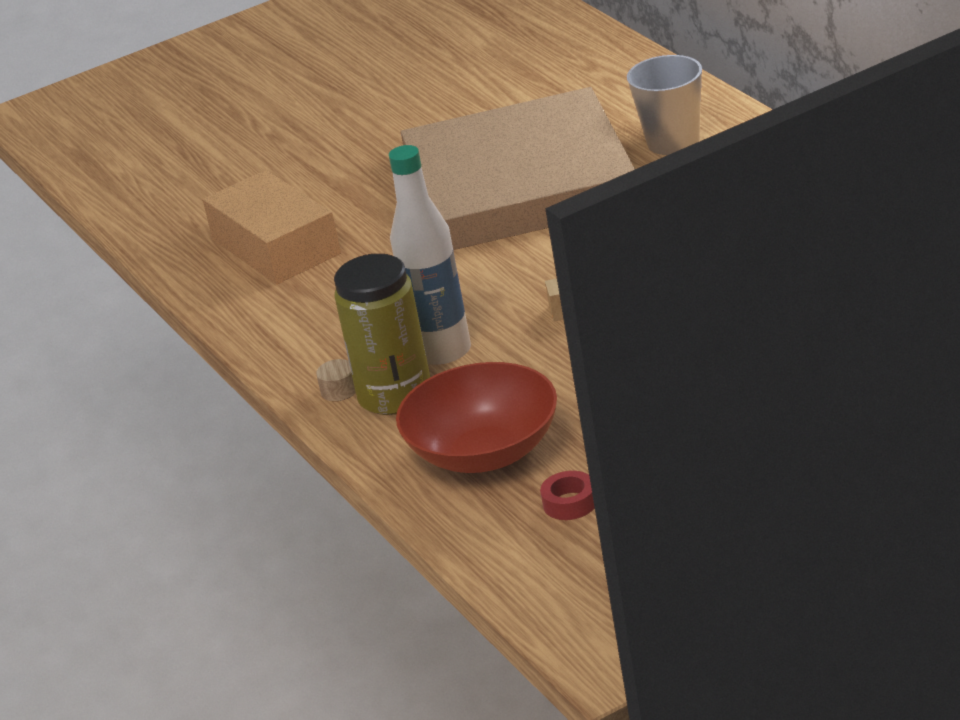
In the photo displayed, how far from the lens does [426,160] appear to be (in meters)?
2.883

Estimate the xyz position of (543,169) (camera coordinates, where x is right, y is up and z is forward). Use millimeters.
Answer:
(70, 210, 2824)

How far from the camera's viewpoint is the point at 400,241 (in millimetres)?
2532

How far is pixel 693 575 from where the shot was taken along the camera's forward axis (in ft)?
6.378

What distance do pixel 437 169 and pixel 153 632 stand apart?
102.8 cm

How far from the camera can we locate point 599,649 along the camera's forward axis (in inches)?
86.19

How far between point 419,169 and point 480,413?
246 millimetres

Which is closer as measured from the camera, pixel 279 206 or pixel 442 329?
pixel 442 329

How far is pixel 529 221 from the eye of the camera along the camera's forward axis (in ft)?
9.140

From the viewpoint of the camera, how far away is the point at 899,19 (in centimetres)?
277.7

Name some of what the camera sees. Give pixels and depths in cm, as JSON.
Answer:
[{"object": "bowl", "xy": [477, 416], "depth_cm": 249.9}, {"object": "cylinder", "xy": [335, 380], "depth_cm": 255.9}]

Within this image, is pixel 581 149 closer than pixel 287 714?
Yes

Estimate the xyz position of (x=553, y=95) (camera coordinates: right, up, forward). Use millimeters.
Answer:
(85, 307, 2967)

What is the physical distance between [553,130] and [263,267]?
0.371 meters

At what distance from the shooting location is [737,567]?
1965 mm

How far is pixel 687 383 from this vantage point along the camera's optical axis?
6.096 feet

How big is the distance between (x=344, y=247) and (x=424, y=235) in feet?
1.050

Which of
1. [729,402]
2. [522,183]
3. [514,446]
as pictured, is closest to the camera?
[729,402]
